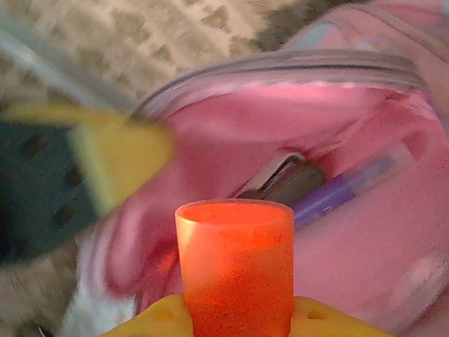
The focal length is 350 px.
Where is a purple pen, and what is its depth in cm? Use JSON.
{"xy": [371, 172], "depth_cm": 20.7}
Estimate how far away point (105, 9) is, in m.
0.540
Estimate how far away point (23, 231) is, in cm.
13.3
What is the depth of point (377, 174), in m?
0.205
